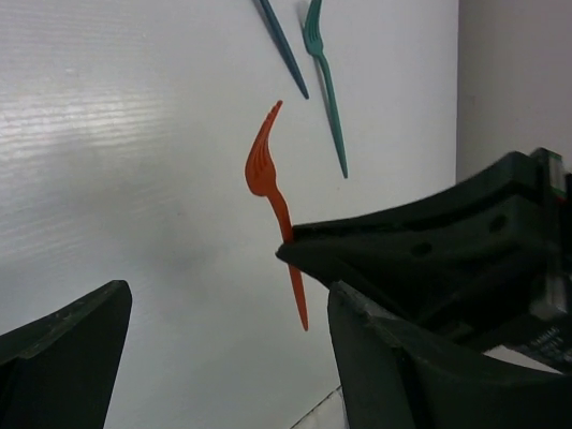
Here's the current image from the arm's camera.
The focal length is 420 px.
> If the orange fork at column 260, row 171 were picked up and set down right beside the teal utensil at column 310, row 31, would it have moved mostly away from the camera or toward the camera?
Away from the camera.
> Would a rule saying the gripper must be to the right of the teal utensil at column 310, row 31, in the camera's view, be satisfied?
No.
